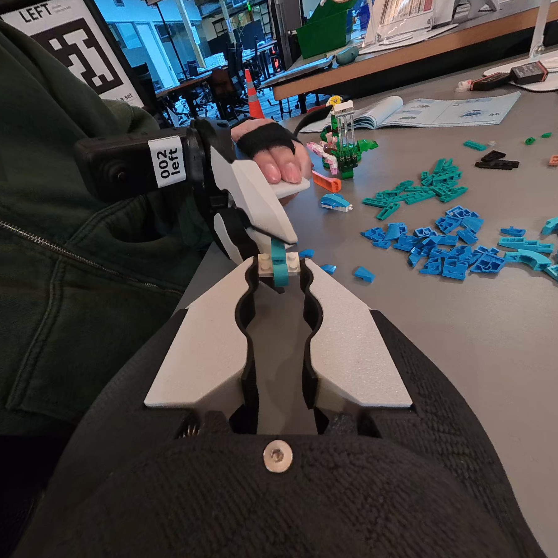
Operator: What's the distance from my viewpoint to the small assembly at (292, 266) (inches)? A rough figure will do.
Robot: 6 inches
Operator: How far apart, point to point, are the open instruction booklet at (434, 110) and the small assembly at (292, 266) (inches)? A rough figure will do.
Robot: 21 inches
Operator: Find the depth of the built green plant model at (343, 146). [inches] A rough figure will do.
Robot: 14 inches
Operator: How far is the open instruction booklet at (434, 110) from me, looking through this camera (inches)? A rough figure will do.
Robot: 18 inches
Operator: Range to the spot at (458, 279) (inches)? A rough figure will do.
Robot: 8 inches
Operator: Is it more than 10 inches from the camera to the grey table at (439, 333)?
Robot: no
